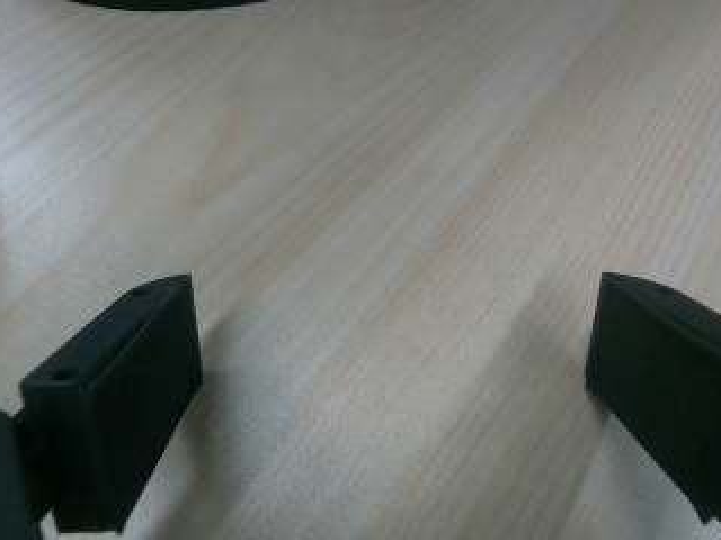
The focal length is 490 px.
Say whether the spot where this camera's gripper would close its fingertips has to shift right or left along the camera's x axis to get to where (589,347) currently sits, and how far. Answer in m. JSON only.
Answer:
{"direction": "right", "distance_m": 0.038}

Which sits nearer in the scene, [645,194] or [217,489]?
[217,489]

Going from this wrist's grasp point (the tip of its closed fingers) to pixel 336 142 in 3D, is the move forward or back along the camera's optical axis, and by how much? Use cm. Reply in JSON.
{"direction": "forward", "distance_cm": 2.0}

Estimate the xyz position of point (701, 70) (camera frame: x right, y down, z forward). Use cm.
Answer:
(10.5, -6.1, 15.0)

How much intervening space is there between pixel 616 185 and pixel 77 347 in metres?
0.127

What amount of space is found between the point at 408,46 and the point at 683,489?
5.31 inches

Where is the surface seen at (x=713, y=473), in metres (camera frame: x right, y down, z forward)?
(0.048, 0.028, 0.066)

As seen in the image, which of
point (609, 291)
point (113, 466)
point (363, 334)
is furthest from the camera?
point (363, 334)

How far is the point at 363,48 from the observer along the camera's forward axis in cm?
15.2

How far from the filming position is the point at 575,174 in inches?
5.10

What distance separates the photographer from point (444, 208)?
0.405ft

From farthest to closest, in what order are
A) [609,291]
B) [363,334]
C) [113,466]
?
[363,334], [609,291], [113,466]

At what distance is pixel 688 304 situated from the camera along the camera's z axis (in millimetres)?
77

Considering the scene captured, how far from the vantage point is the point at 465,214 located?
0.123m

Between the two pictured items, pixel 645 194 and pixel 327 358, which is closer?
pixel 327 358

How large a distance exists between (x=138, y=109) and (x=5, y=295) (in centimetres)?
6.2

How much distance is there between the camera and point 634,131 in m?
0.137

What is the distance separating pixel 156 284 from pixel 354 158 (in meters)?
0.066

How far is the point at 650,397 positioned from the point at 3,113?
0.561ft

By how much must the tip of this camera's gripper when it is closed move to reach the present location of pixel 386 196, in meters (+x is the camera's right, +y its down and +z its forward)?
(-0.002, -0.026, 0.011)

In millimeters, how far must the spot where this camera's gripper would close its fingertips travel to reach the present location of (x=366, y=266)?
11

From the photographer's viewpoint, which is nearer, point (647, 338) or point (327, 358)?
point (647, 338)

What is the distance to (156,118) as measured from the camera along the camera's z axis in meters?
0.137

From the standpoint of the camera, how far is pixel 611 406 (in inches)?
3.43

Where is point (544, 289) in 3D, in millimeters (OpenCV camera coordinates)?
(42, 4, 113)

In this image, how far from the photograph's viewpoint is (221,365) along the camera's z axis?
0.338ft

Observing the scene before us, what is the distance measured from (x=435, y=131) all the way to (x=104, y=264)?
0.301 feet
